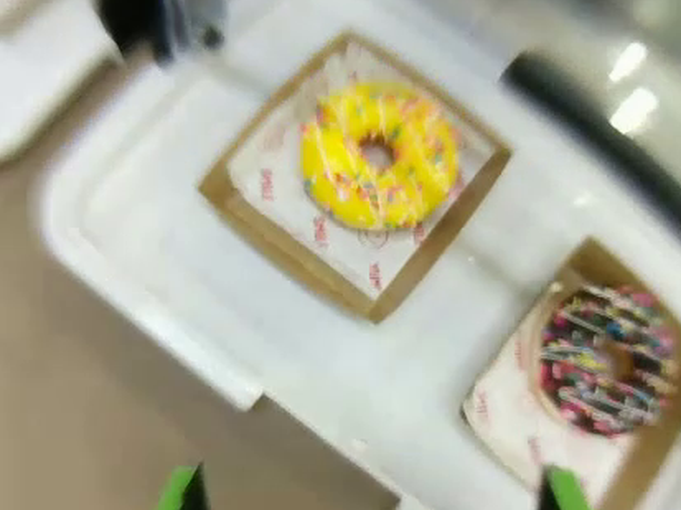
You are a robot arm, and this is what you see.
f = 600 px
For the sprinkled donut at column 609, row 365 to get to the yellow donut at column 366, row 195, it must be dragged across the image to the left.
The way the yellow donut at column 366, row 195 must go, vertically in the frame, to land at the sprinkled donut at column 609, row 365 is down.
